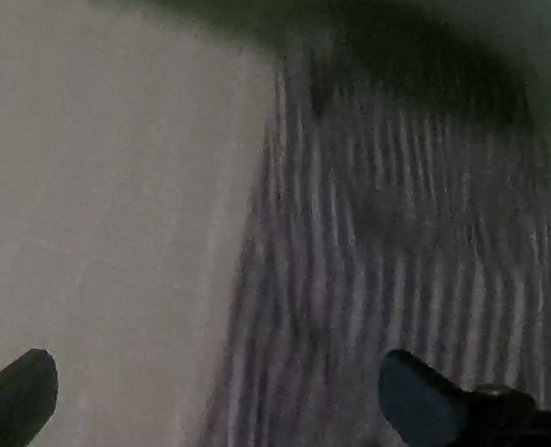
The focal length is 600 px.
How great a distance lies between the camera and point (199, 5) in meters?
0.358

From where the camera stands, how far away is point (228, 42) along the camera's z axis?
0.349 meters

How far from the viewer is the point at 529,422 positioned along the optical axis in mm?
89

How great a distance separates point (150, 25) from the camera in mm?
337
